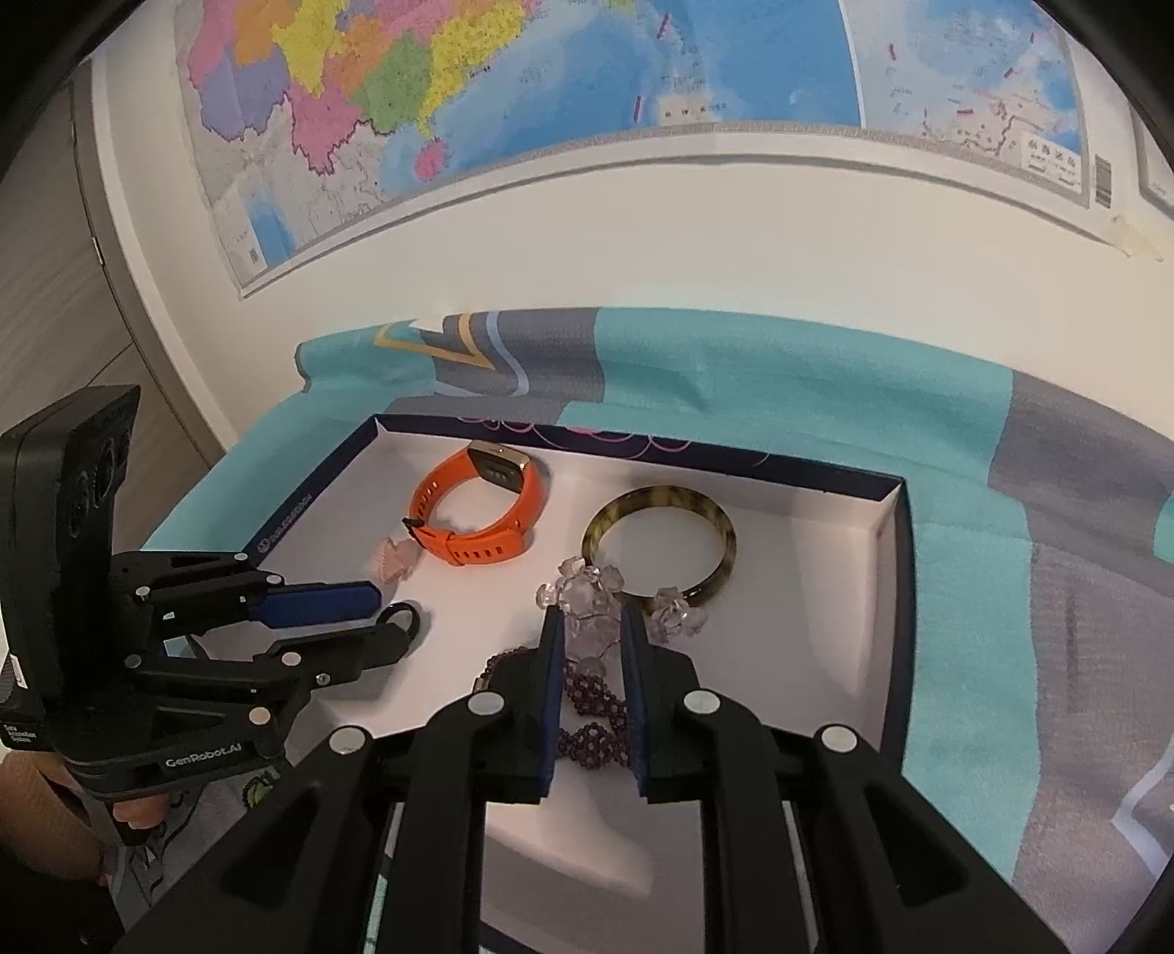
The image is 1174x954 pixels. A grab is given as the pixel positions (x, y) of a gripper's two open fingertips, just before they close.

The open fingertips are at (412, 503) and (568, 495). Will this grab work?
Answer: Yes

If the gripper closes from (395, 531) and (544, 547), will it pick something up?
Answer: Yes

